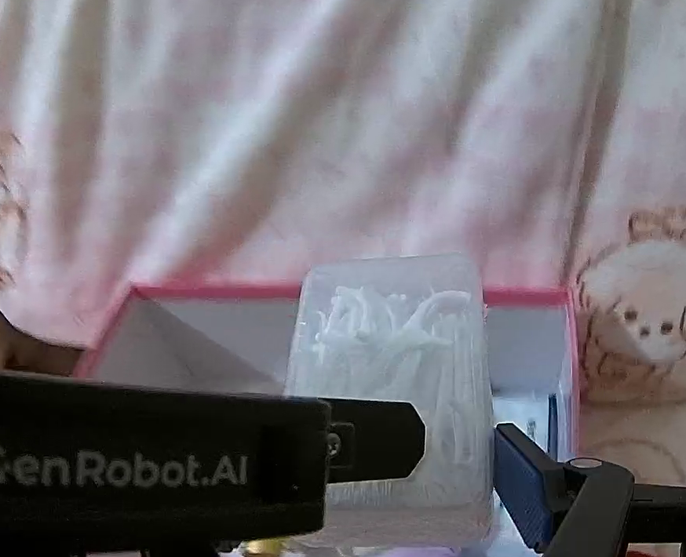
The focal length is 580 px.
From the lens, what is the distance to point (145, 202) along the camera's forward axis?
0.38 metres

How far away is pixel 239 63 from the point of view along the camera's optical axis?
0.32m

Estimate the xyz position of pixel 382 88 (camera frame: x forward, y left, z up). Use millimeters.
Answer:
(310, -21, 104)

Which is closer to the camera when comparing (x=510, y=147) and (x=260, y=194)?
(x=510, y=147)

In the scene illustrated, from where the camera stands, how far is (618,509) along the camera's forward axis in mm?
75

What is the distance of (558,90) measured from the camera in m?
0.28

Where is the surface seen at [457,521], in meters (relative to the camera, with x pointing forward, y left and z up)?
(0.125, -0.026, -0.055)

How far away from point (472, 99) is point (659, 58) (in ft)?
0.34

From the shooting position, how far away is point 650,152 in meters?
0.28

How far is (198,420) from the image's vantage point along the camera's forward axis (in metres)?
0.07

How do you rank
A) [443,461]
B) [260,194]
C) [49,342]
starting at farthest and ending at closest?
[49,342] > [260,194] > [443,461]

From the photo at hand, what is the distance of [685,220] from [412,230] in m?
0.16

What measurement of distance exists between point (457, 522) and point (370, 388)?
4.0 centimetres

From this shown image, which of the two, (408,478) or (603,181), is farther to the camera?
(603,181)

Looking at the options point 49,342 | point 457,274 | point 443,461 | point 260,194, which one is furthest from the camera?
point 49,342

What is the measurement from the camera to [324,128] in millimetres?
330

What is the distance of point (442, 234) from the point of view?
1.105 feet

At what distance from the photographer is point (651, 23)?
0.25 meters

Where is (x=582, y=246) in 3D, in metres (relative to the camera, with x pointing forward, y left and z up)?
(0.315, -0.135, 0.019)

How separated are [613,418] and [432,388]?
268 mm

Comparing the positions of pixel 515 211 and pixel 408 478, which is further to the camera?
pixel 515 211

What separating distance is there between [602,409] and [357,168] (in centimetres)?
22.3

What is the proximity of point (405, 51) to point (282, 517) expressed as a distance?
27.2cm
